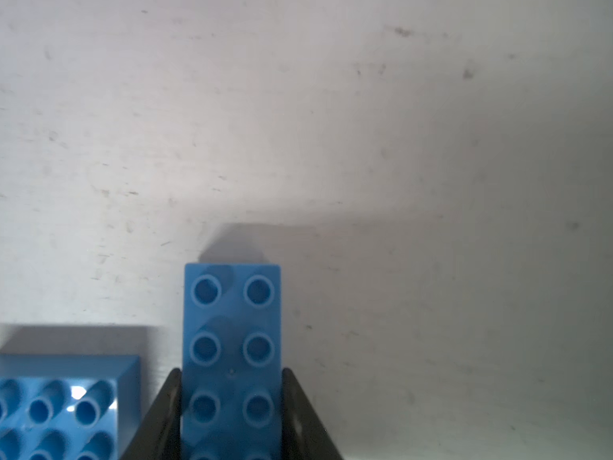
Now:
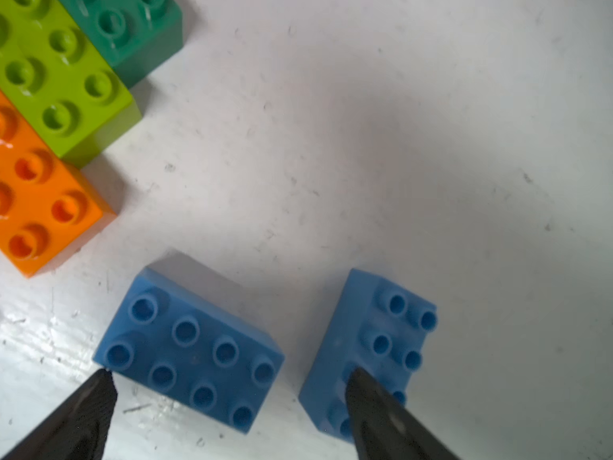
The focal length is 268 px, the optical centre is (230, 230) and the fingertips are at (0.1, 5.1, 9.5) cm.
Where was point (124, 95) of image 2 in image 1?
out of view
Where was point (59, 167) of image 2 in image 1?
out of view
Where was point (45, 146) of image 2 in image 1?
out of view
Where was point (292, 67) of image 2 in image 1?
[62, 87]
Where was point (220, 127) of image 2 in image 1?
[18, 181]
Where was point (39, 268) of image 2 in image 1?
out of view
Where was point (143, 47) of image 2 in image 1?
out of view
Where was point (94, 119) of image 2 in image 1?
out of view
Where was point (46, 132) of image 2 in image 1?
out of view
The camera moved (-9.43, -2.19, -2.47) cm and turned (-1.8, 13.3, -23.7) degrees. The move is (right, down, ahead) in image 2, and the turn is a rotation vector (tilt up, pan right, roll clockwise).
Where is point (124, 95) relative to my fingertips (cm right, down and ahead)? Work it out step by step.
Same point in image 1: out of view, so can't triangulate
Depth by eye ≈ 9.2 cm
Right of the camera ≈ -3.6 cm
Down from the camera ≈ -4.3 cm
From the fingertips = (right, down, depth) - fingertips = (-3.6, -4.3, 9.2) - (0.1, 5.1, 9.5) = (-3.7, -9.4, -0.3) cm
Would closing now pinch that exact spot? no
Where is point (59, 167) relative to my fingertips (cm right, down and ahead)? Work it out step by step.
Same point in image 1: out of view, so can't triangulate
Depth by eye ≈ 8.9 cm
Right of the camera ≈ -5.7 cm
Down from the camera ≈ -1.9 cm
From the fingertips = (right, down, depth) - fingertips = (-5.7, -1.9, 8.9) - (0.1, 5.1, 9.5) = (-5.8, -7.0, -0.6) cm
Would closing now pinch that exact spot? no
